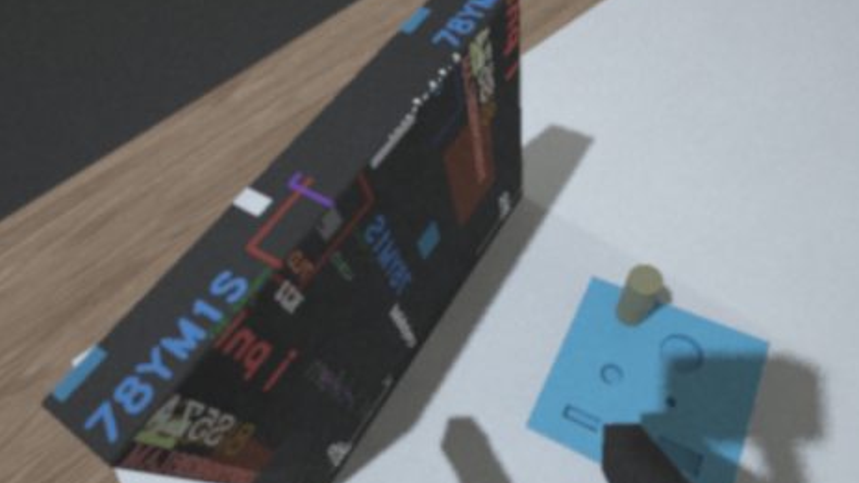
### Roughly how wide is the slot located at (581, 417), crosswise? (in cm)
0.6 centimeters

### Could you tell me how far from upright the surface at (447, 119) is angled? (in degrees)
0 degrees

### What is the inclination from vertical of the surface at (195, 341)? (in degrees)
90 degrees

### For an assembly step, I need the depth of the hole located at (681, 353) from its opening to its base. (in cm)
0.6 centimeters

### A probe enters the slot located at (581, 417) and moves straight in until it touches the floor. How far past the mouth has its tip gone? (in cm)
0.6 centimeters

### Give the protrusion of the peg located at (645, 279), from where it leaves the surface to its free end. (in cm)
3.6 centimeters

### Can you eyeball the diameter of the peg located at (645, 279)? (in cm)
1.5 centimeters

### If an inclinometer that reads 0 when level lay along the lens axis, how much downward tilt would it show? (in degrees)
56 degrees

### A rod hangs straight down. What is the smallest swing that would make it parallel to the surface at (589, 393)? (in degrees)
90 degrees

